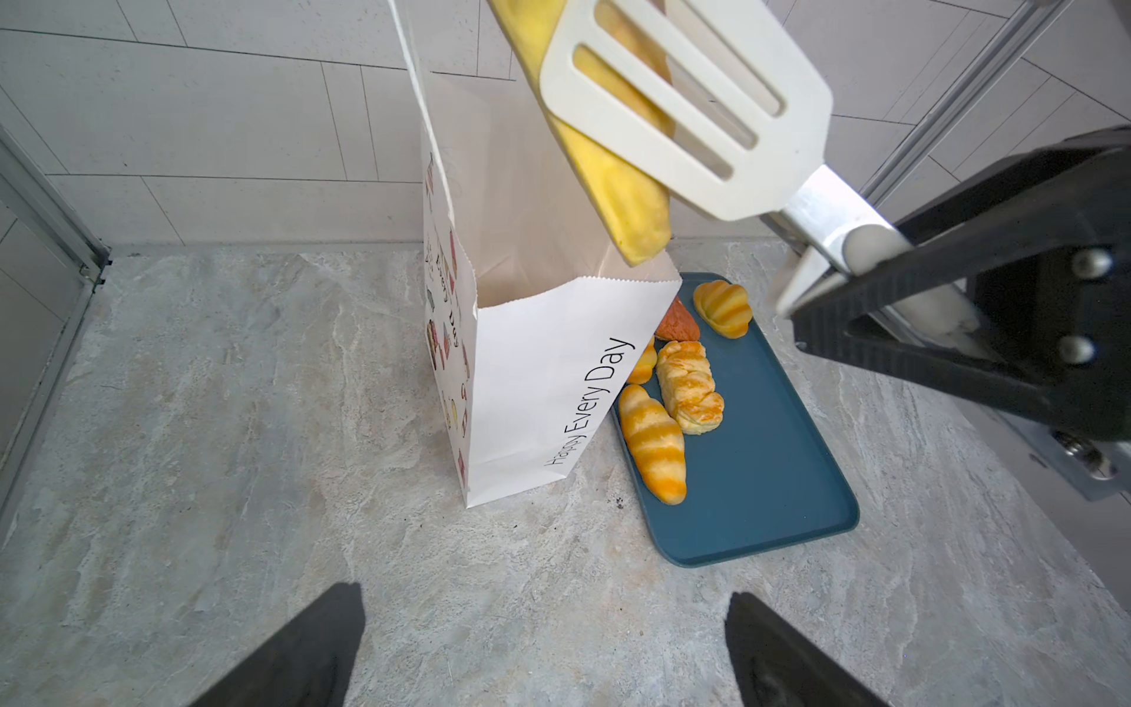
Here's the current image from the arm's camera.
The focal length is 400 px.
Query: For this image, determine the depth of the white paper bag near (543, 317). Measure in inches. No need to be exact. Format: JSON
Result: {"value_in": 8}
Query: What's the depth to the croissant near (654, 438) in inches? No need to be exact. Format: JSON
Result: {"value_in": 17}
Query: Could a parallel gripper set to 1 in close around the croissant near (654, 438)? Format: JSON
Result: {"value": false}
